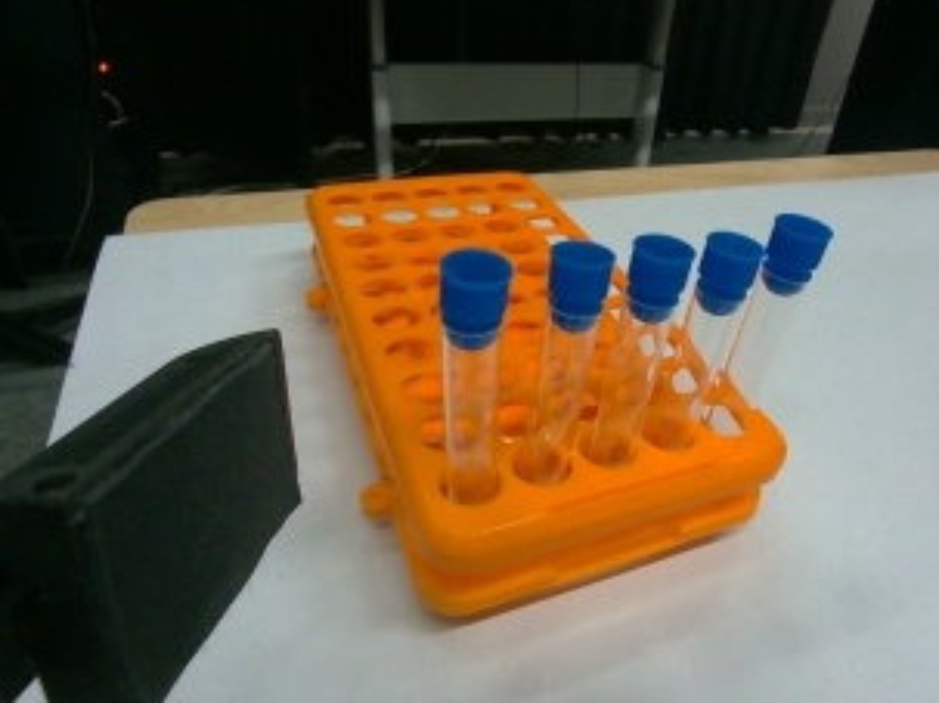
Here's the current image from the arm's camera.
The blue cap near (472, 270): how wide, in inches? 0.6 in.
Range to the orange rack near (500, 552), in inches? 7.3 in.
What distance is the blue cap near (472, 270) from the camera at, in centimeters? 15.1 cm.
